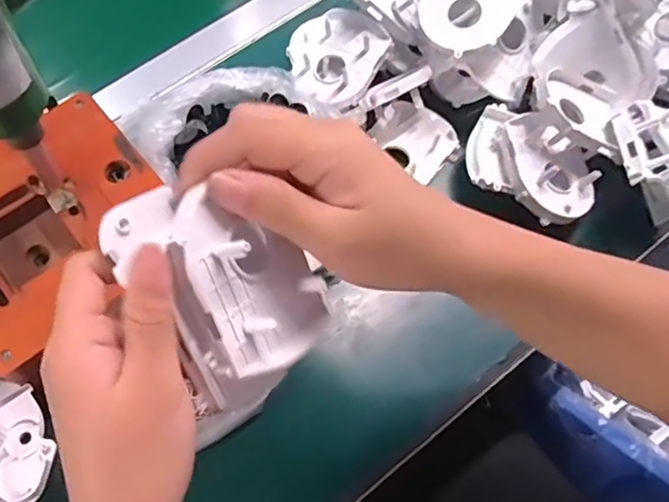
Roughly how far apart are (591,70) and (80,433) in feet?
1.475

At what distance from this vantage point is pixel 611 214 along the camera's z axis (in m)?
0.461

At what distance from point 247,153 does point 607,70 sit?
35.7 cm

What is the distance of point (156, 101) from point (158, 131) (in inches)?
1.11

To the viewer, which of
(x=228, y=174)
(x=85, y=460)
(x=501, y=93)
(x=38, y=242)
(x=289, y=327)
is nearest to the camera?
(x=85, y=460)

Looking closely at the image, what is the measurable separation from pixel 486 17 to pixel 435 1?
0.127 ft

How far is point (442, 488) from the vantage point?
0.532 m

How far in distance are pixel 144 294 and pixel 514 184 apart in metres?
0.306

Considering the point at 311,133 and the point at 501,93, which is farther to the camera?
the point at 501,93

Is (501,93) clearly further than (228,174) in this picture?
Yes

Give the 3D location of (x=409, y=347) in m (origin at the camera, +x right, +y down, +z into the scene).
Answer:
(0.051, 0.069, 0.408)

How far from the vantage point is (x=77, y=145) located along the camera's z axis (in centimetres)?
37.5

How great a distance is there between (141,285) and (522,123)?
0.333m

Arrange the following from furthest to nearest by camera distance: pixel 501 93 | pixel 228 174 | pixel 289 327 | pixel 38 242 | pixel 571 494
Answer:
pixel 571 494
pixel 501 93
pixel 38 242
pixel 289 327
pixel 228 174

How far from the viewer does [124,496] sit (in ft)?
0.628

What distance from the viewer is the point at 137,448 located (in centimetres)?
19.7

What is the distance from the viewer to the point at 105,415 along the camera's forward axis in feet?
0.647

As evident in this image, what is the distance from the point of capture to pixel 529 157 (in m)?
0.440

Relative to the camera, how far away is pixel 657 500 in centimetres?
53.7

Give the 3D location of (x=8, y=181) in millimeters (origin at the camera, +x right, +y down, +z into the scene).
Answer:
(-222, -48, 368)

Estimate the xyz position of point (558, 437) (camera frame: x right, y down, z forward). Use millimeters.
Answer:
(209, 179, 566)

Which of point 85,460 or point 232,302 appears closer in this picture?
point 85,460

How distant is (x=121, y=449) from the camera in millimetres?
195
